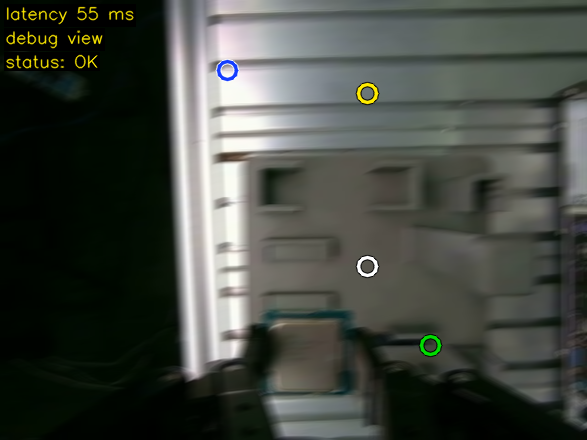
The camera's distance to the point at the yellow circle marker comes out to 31.8 centimeters.
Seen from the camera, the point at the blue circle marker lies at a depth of 31.9 centimeters.
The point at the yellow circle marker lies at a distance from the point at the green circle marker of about 22.1 centimeters.
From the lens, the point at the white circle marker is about 31.9 centimeters away.
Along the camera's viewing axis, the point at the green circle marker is 29.8 centimeters out.
